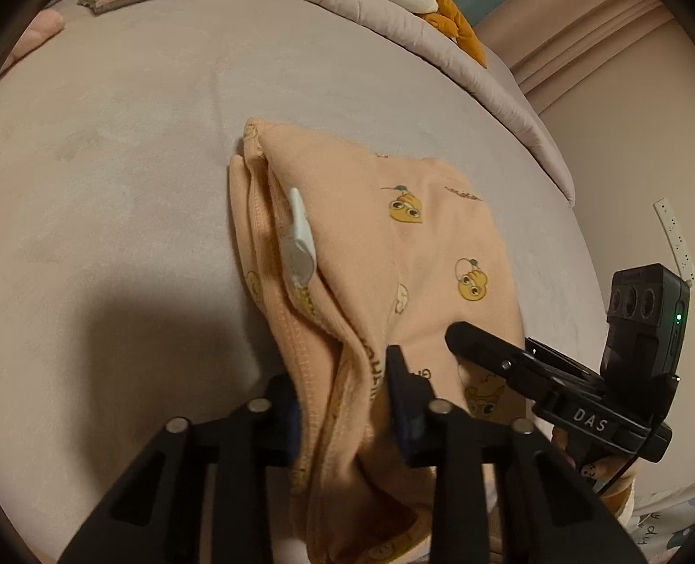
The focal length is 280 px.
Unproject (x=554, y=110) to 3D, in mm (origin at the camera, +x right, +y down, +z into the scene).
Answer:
(1222, -1035, 1064)

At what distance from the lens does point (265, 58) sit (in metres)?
0.190

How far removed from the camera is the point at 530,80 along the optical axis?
3.161 ft

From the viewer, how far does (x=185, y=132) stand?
0.414ft

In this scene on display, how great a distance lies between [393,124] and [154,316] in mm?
254

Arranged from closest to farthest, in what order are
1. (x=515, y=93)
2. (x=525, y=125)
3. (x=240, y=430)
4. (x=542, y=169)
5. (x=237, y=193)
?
(x=240, y=430)
(x=237, y=193)
(x=525, y=125)
(x=542, y=169)
(x=515, y=93)

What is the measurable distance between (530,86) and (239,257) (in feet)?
5.725

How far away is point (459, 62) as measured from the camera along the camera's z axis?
1.427 ft

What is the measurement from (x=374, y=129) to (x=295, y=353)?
0.208 m

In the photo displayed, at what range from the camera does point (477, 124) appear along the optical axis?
420 millimetres

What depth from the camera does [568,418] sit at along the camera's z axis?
0.280ft

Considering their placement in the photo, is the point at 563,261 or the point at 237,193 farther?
the point at 563,261

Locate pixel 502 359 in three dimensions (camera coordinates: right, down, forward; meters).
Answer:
(0.079, 0.040, 0.122)

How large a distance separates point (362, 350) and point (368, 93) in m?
0.274

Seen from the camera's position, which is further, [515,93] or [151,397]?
[515,93]

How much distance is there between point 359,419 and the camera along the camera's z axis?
8.2cm

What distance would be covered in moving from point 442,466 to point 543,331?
287 millimetres

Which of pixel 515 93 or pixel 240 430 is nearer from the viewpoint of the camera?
pixel 240 430

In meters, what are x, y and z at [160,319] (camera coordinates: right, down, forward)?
(-0.075, 0.015, 0.093)

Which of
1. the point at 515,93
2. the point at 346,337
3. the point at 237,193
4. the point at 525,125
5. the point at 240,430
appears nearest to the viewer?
the point at 240,430

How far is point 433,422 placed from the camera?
70mm

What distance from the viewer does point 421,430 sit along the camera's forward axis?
0.228 ft

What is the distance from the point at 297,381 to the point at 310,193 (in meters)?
0.066
